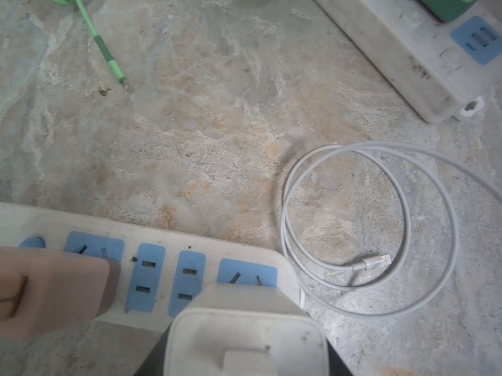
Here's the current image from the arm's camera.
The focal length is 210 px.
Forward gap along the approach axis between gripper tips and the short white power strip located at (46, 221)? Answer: approx. 2.2 inches
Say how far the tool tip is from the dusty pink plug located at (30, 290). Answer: approx. 3.2 inches
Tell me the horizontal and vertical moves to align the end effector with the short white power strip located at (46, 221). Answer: 5.2 inches left; 0.4 inches up
